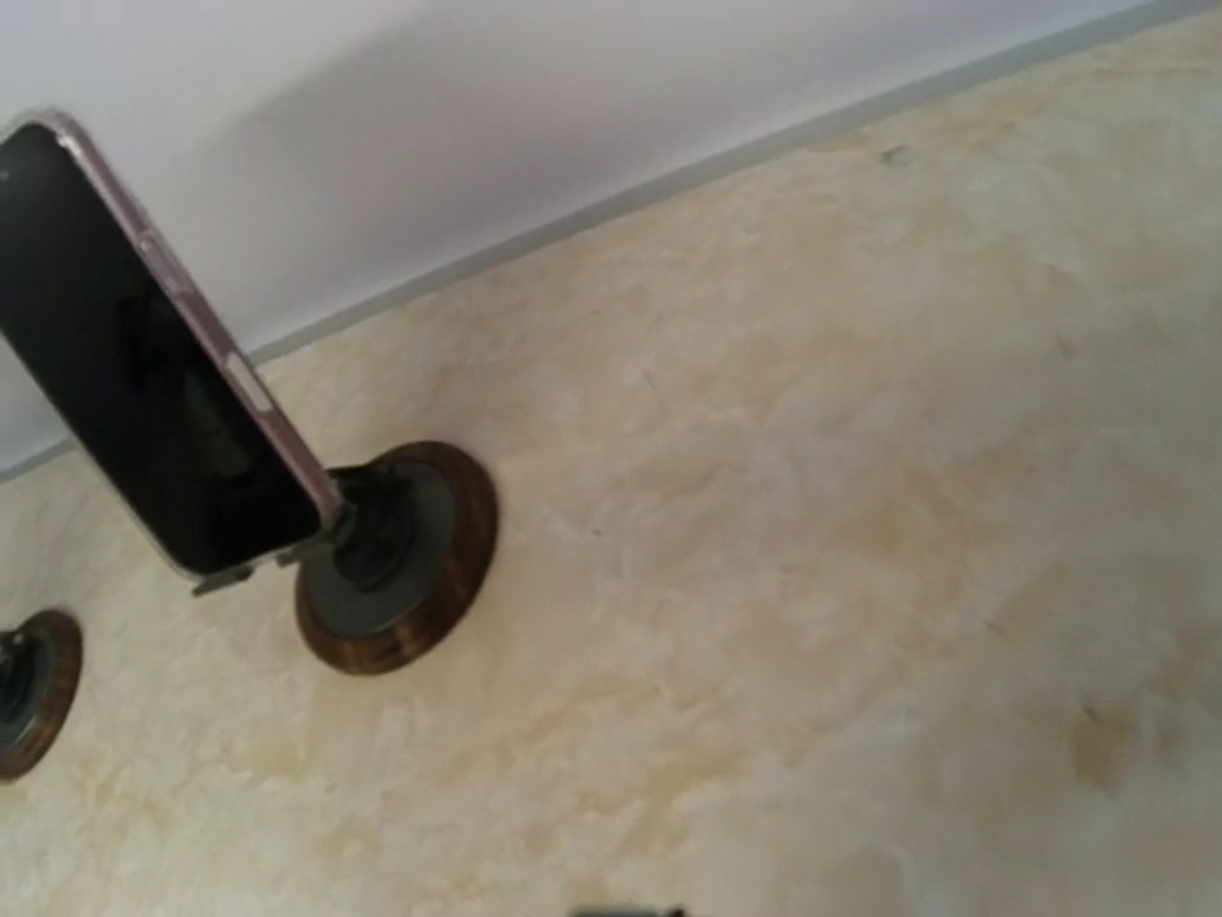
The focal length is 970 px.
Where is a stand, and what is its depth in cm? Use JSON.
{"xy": [388, 587], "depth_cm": 34.0}
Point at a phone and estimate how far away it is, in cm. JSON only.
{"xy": [107, 319], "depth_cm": 26.0}
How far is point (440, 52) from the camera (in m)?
0.359
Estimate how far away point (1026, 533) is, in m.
0.244
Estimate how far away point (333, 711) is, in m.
0.338
